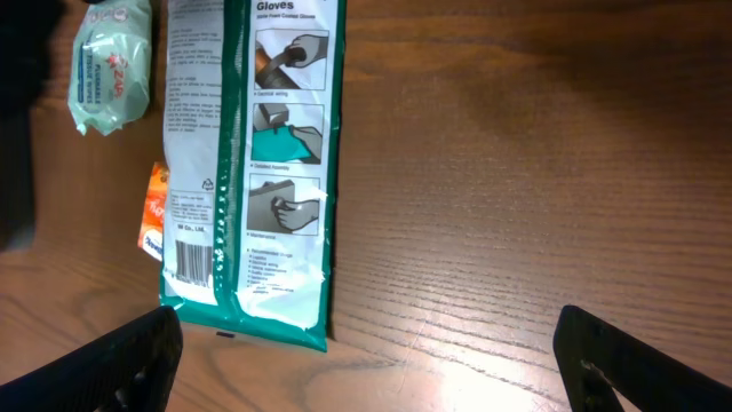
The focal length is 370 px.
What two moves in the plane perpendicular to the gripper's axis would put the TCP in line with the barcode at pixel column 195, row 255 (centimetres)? 12.2 cm to the left; 7.3 cm down.
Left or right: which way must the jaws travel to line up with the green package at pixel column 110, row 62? Left.
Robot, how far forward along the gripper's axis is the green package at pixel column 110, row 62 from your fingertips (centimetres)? 25.7 cm.
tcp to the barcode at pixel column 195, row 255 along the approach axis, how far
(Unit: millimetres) 154 mm.
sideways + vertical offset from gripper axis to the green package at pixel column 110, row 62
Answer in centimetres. 21.4 cm to the left; 5.1 cm up.
